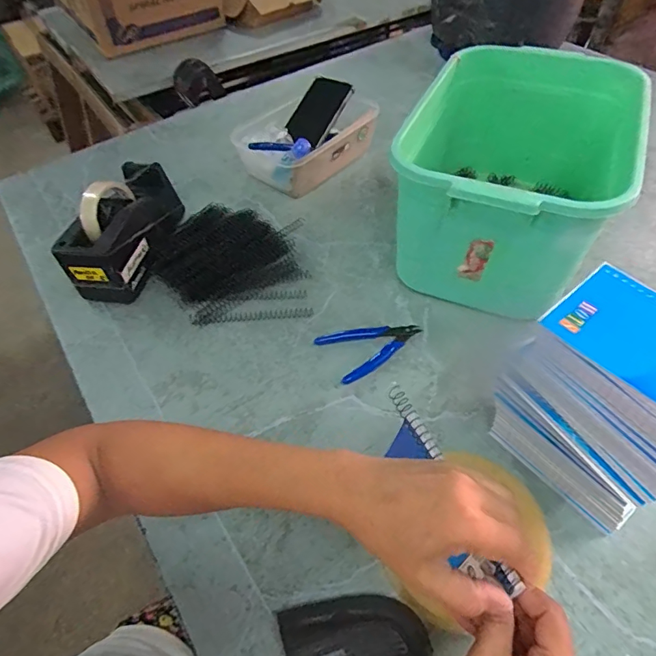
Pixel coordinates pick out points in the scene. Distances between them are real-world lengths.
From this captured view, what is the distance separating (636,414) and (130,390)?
0.51m

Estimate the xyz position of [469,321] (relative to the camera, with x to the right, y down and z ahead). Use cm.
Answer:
(17.7, -0.8, 56.6)

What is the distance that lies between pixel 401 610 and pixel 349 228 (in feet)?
1.64

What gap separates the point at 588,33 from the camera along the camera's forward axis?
2.02m

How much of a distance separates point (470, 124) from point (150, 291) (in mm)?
538

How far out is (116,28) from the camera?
1.57 m

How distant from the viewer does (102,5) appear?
1518mm

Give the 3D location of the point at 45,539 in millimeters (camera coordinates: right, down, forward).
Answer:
(-174, 130, 278)

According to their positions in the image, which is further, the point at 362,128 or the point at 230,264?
the point at 362,128

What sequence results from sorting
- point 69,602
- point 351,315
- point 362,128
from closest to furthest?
1. point 351,315
2. point 362,128
3. point 69,602

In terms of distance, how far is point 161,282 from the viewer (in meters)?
0.64

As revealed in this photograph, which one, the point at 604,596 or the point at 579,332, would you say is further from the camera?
the point at 604,596

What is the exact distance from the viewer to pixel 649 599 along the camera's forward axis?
37.2 centimetres

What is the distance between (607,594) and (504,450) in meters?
0.14

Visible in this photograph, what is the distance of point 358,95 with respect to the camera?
1.06 metres

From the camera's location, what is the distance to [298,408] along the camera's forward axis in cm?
50.4

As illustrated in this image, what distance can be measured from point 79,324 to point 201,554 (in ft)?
1.23

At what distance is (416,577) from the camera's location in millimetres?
258

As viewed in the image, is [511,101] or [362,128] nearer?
[511,101]

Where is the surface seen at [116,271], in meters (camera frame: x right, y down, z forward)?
(-0.276, -0.074, 0.588)

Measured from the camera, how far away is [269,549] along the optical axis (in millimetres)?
419

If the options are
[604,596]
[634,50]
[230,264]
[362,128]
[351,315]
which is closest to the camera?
[604,596]

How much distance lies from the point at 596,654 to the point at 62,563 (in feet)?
4.56
